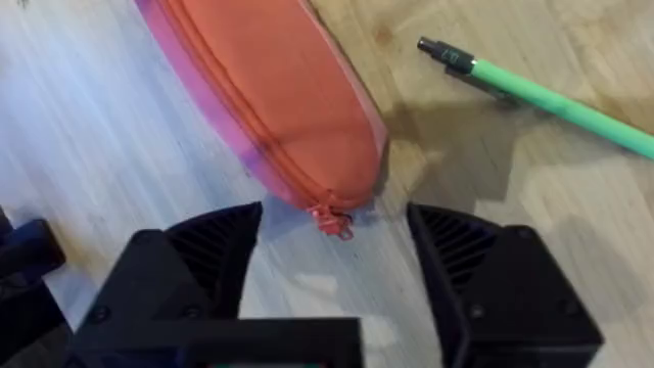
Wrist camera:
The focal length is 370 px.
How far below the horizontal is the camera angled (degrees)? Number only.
70
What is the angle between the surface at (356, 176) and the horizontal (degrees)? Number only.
61
